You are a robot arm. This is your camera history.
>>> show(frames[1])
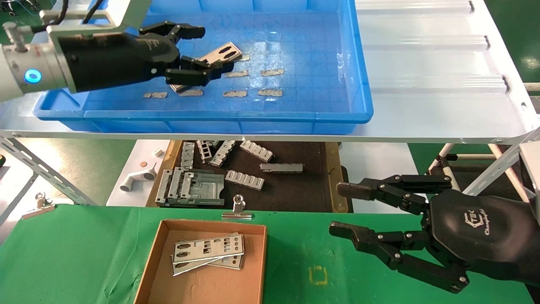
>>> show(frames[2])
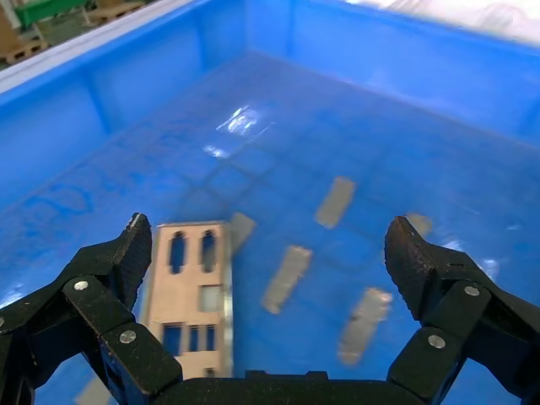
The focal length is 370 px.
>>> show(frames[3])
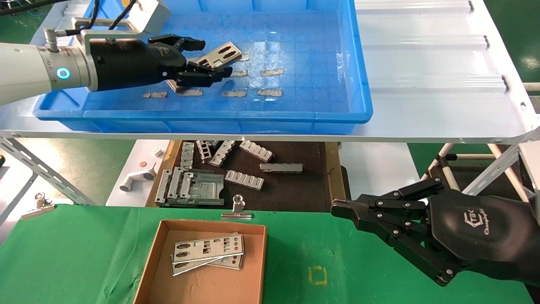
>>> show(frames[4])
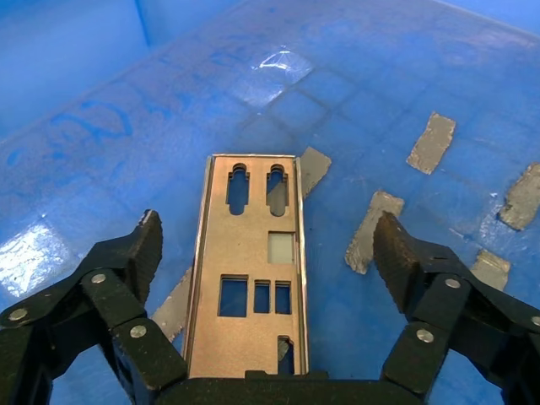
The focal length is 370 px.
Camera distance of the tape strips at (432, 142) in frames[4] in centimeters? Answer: about 20.9 centimeters
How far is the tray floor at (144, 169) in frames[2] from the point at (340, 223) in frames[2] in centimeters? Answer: about 15.4 centimeters
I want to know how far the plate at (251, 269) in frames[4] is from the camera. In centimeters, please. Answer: about 15.8 centimeters
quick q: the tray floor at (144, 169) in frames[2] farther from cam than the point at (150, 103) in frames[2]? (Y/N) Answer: N
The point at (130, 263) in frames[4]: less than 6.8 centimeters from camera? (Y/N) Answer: N
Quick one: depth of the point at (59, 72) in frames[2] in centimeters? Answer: about 25.4 centimeters
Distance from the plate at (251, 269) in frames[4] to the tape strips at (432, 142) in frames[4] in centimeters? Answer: about 12.7 centimeters
